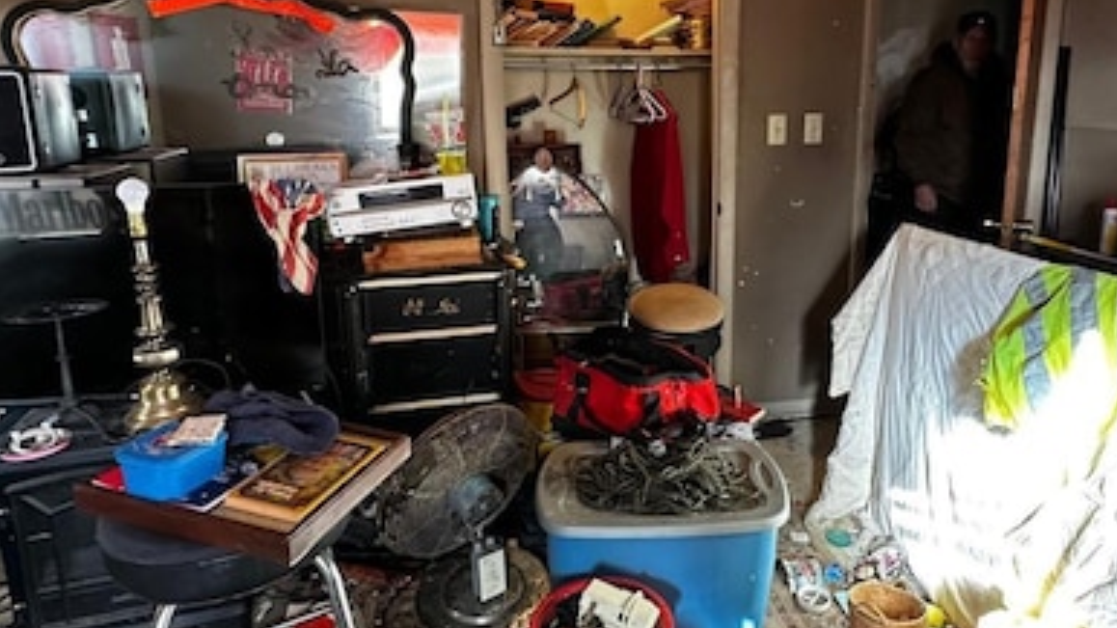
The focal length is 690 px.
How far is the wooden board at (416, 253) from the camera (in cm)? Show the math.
Endpoints: (361, 262), (485, 249)
Actual size ≈ 36.7 cm
Apparent size = √((485 - 361)² + (262 - 249)²) = 125 px
Distance from the camera = focal length × actual size / apparent size = 690 × 36.7 / 125 = 202.6 cm
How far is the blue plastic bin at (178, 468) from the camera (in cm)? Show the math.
Endpoints: (115, 460), (226, 460)
Actual size ≈ 15.7 cm
Apparent size = 226 - 115 = 111 px
Distance from the camera = focal length × actual size / apparent size = 690 × 15.7 / 111 = 97.6 cm
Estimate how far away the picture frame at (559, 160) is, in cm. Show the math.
Endpoints: (507, 160), (582, 157)
Actual size ≈ 33.1 cm
Apparent size = √((582 - 507)² + (160 - 157)²) = 75 px
Distance from the camera = focal length × actual size / apparent size = 690 × 33.1 / 75 = 304.5 cm
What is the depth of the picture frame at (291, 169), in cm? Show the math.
Endpoints: (237, 171), (348, 171)
Actual size ≈ 34.6 cm
Apparent size = 348 - 237 = 111 px
Distance from the camera = focal length × actual size / apparent size = 690 × 34.6 / 111 = 215.1 cm
